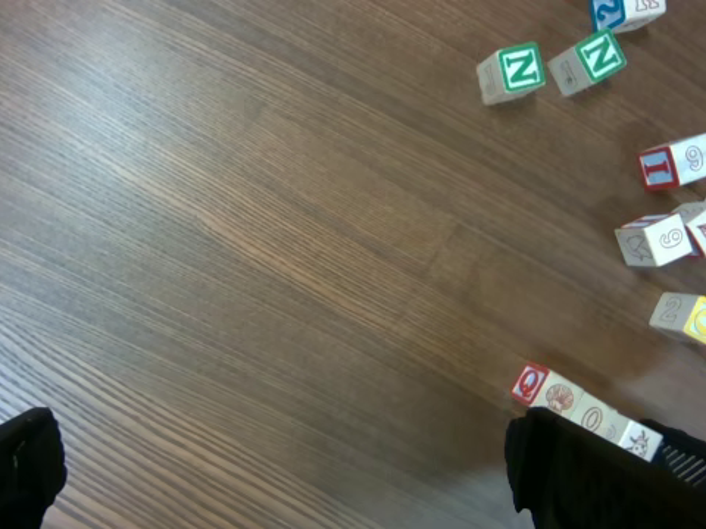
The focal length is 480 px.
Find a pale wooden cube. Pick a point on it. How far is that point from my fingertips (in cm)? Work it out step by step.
Where the fingertips would meet: at (286, 434), depth ≈ 9.5 cm
Pale wooden cube: at (692, 318), depth ≈ 33.7 cm
Ahead = object depth - fingertip depth = 33.7 - 9.5 = 24.2 cm
Right of the fingertips ≈ 28.7 cm
Down from the fingertips ≈ 0.4 cm
Distance = √(ahead² + right² + down²) = √(24.2² + 28.7² + 0.4²) = 37.5 cm
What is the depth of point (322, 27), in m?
0.339
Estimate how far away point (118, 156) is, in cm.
33.0
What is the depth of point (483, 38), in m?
0.349
